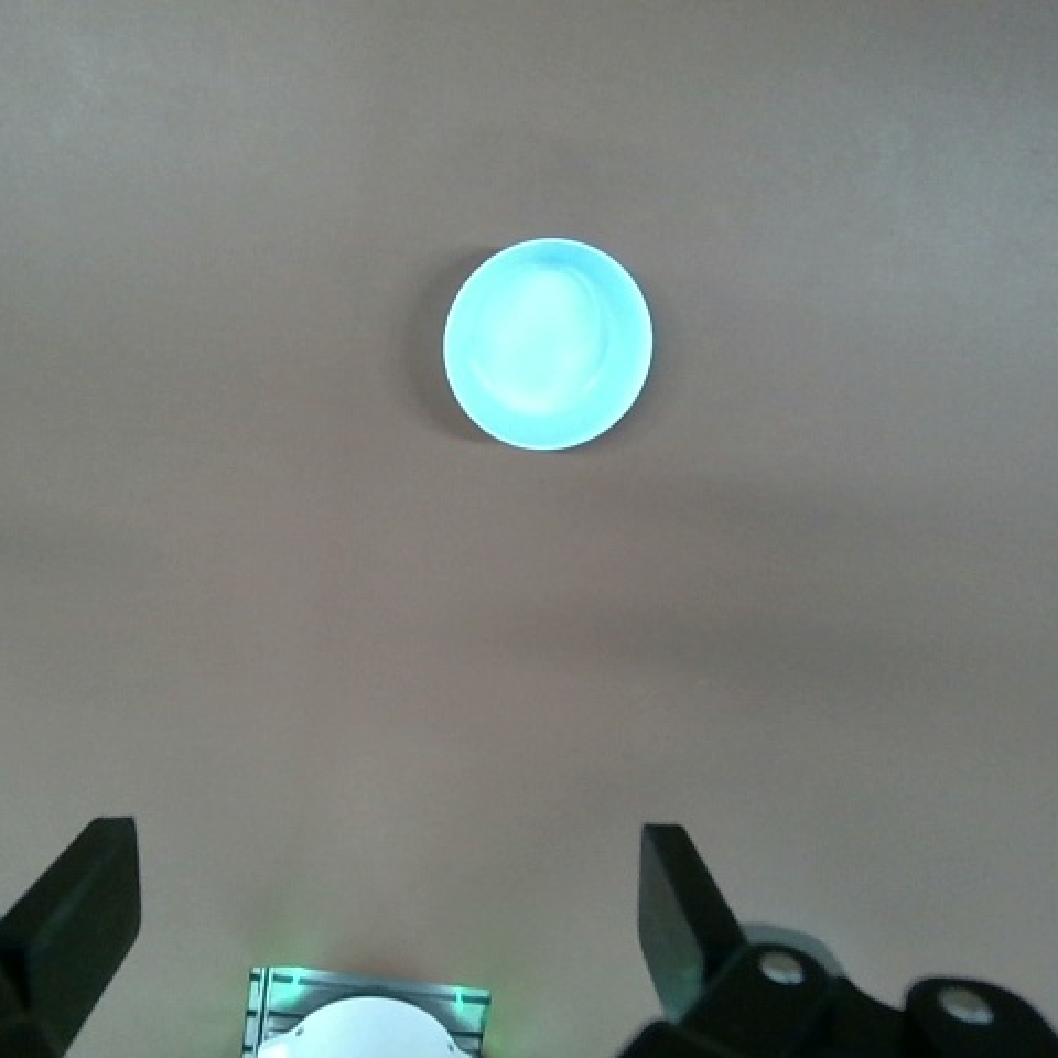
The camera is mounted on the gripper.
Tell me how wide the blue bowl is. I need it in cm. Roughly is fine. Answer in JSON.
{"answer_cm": 12}
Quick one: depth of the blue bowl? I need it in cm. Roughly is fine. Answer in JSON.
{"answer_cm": 53}
